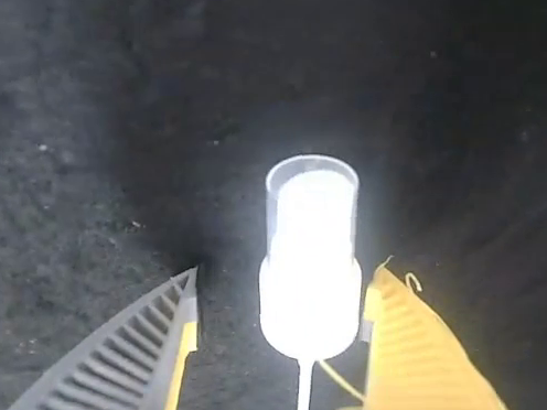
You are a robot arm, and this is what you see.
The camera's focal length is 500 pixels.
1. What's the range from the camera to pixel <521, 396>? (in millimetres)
About 181mm.
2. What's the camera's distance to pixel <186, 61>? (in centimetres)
About 8.7cm.
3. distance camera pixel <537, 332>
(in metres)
About 0.156m.
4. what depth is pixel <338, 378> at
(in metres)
About 0.159m.
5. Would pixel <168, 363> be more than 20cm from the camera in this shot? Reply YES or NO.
NO.
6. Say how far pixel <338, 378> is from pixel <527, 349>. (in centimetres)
About 6.1cm.
